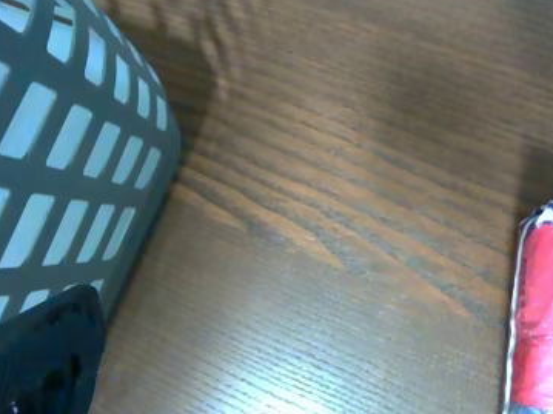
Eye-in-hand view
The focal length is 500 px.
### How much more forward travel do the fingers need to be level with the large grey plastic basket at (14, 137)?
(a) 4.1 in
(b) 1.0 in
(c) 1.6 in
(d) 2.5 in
d

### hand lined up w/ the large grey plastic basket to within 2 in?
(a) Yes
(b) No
b

